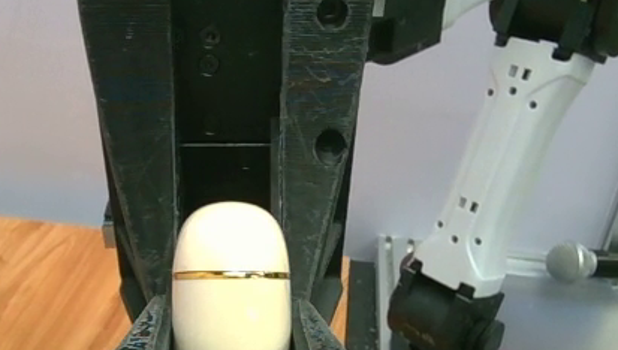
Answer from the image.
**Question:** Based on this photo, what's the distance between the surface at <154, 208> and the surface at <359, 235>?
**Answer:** 75.3 centimeters

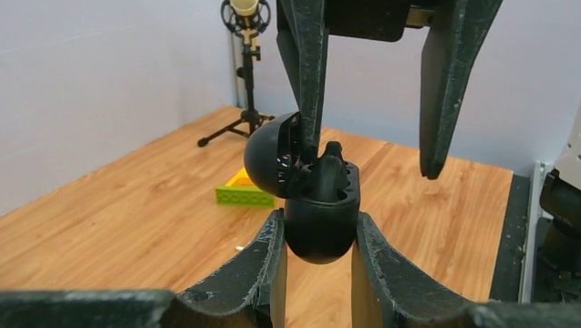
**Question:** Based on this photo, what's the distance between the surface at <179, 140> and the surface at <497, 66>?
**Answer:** 66.6 centimeters

